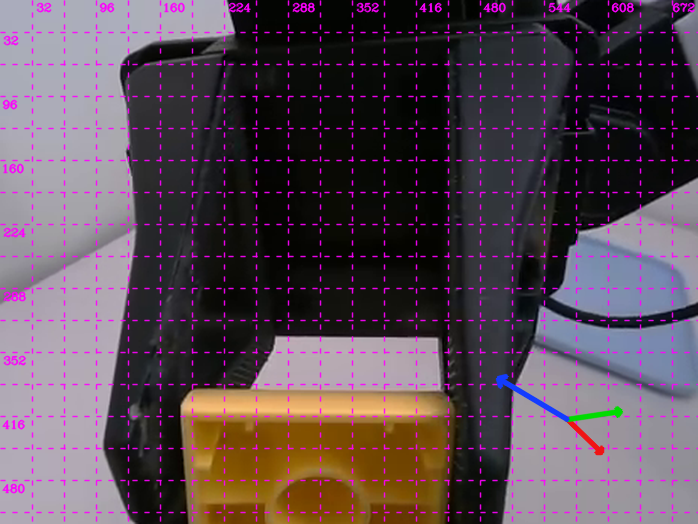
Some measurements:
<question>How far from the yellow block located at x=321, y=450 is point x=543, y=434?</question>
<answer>43.5 cm</answer>
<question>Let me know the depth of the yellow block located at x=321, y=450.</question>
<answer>6.8 cm</answer>
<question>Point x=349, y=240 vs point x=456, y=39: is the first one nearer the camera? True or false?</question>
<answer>False</answer>
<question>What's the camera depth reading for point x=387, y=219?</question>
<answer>12.8 cm</answer>
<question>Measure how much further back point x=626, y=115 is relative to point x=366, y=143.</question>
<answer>7.5 cm</answer>
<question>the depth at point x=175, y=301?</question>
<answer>7.7 cm</answer>
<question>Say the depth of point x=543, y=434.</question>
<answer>45.9 cm</answer>
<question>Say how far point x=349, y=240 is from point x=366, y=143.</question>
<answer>2.2 cm</answer>
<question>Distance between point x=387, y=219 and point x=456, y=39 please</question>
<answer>3.8 cm</answer>
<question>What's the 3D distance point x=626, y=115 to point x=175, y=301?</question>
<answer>17.1 cm</answer>
